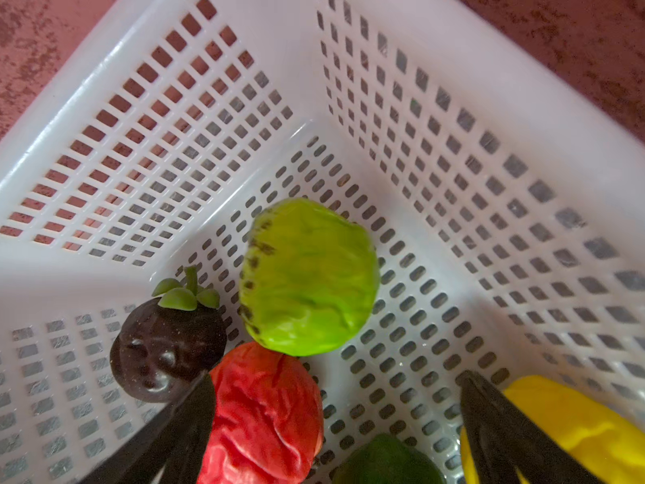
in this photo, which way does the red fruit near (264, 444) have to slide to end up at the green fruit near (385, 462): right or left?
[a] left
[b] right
b
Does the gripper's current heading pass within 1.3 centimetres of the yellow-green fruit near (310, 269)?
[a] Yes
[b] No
b
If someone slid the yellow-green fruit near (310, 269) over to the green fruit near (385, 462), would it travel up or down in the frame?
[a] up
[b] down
b
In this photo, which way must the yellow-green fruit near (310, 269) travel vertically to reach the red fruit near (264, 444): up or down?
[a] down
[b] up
a
